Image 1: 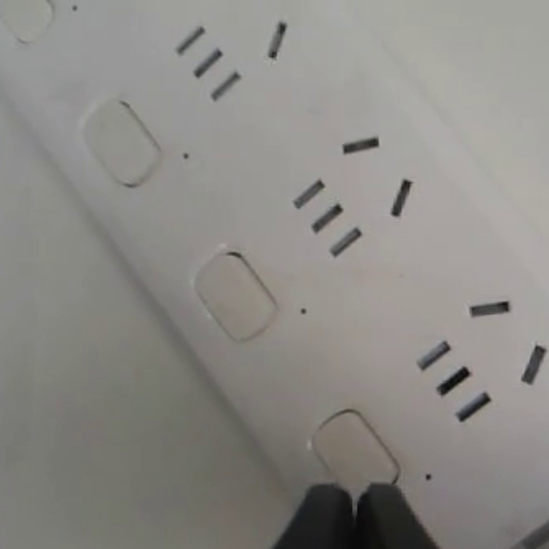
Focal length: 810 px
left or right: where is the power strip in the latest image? right
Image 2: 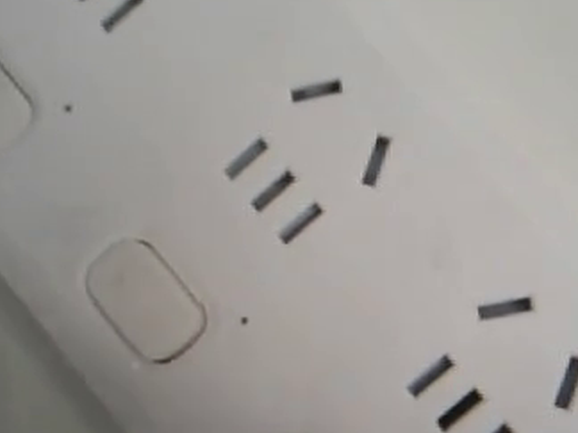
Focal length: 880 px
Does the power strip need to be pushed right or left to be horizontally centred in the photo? right
